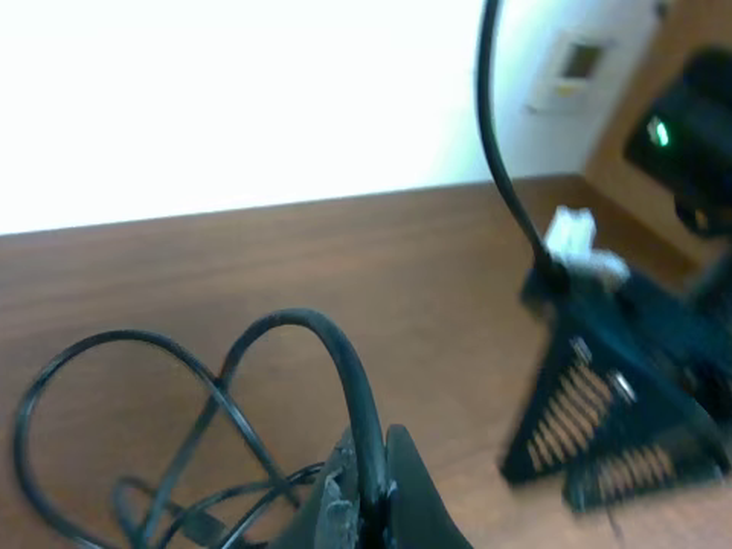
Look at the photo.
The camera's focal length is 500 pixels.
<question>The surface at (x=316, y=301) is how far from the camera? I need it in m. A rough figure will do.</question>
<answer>0.55 m or so.</answer>
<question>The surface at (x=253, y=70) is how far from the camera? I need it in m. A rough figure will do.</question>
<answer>0.54 m or so.</answer>
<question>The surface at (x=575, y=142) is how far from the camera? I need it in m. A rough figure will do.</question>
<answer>0.91 m or so.</answer>
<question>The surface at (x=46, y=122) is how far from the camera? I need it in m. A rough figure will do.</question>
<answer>0.48 m or so.</answer>
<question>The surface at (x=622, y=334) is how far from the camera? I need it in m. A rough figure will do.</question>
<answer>0.18 m or so.</answer>
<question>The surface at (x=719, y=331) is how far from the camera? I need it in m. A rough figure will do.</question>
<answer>0.17 m or so.</answer>
